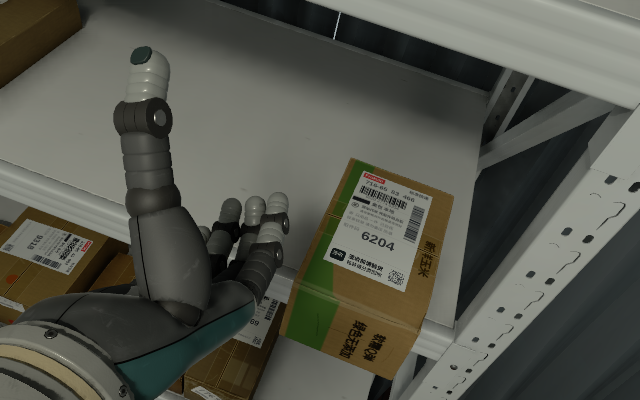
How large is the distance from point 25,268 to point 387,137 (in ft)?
2.19

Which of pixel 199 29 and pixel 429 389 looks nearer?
pixel 429 389

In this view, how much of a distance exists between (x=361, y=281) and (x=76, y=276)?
2.176ft

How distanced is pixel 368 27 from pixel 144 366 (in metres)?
0.85

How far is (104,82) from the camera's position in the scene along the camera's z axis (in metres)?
0.74

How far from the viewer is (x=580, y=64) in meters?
0.33

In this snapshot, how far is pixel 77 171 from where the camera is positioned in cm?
62.6

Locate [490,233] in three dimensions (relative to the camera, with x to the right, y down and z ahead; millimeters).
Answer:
(374, 73, 1173)

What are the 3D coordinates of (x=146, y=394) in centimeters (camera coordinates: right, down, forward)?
(-6.3, 7.1, 19.4)

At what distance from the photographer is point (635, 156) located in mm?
358

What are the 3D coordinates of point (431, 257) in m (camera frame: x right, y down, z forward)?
(0.108, 0.055, 0.516)

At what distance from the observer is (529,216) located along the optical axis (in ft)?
3.85

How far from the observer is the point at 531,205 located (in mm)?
1160

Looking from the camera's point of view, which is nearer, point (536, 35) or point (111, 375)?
point (111, 375)

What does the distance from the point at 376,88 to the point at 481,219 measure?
471 millimetres

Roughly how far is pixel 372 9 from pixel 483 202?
888 millimetres

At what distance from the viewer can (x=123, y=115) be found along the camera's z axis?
21.5 cm

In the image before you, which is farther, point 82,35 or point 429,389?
point 82,35

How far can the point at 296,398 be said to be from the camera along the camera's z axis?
0.99 metres

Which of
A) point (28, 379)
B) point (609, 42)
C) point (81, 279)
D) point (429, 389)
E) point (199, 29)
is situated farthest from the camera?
point (81, 279)

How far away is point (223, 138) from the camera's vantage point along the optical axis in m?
0.71

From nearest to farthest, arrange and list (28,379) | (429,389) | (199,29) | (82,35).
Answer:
(28,379) → (429,389) → (82,35) → (199,29)

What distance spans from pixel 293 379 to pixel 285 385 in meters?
0.02
